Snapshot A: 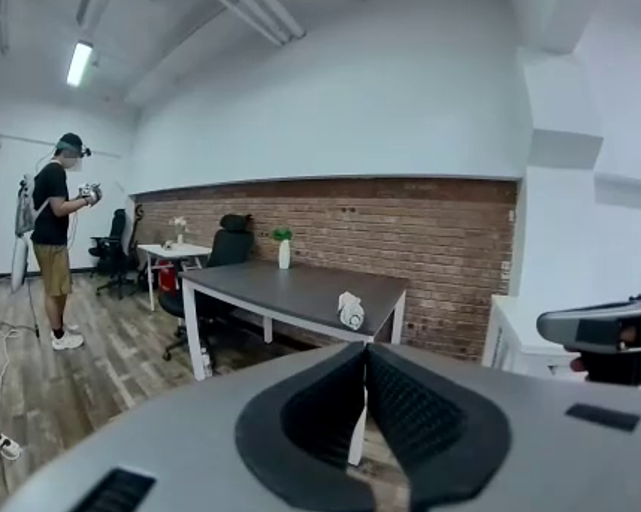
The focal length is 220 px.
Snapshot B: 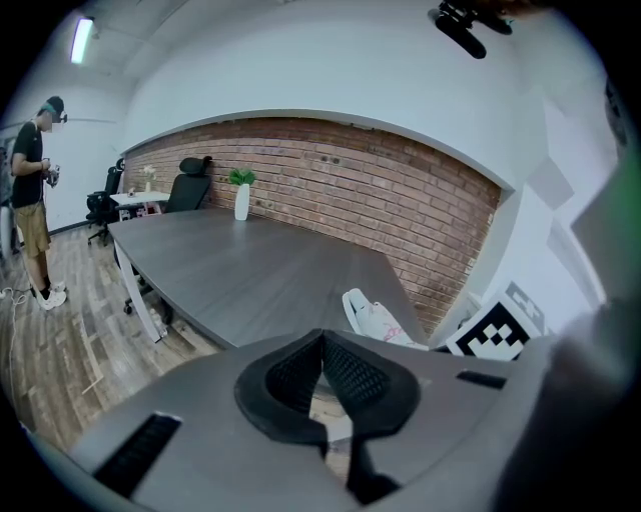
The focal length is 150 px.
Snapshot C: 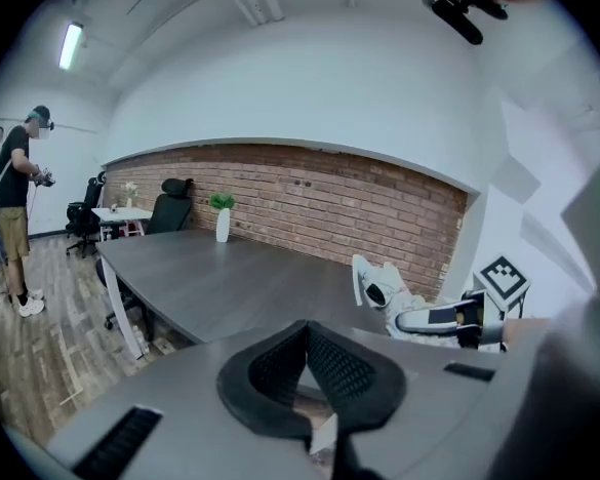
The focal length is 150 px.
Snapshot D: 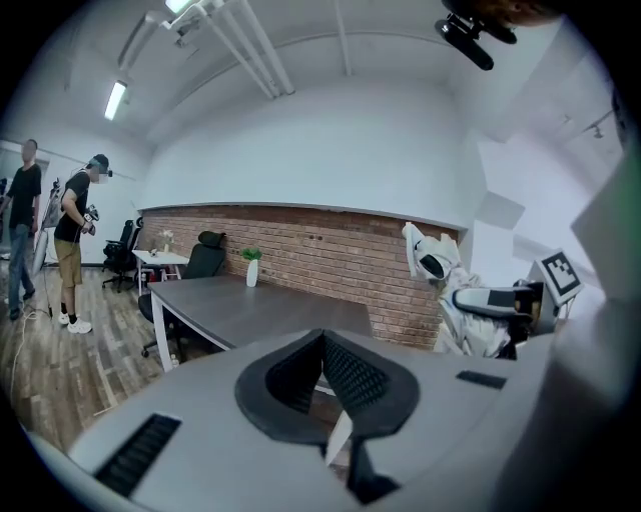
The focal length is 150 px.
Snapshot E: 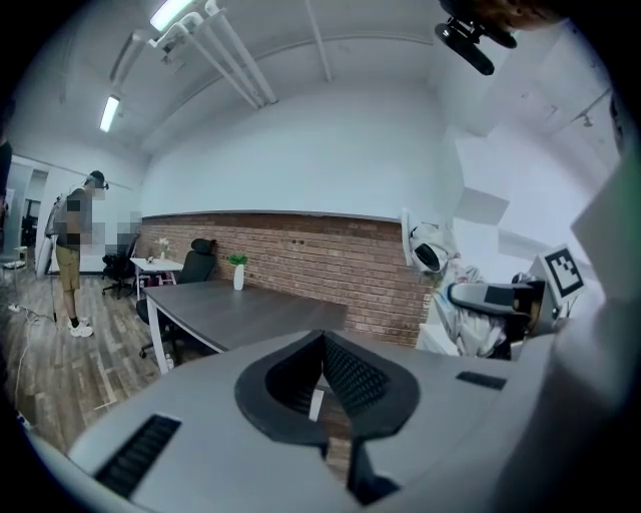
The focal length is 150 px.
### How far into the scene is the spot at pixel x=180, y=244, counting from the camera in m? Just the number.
1.68

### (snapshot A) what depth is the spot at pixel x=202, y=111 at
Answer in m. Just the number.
2.27

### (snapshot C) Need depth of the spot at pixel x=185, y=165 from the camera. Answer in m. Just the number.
1.18

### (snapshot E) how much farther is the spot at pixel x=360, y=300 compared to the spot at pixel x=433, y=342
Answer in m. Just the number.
0.49

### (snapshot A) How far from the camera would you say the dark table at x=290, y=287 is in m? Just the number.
1.18

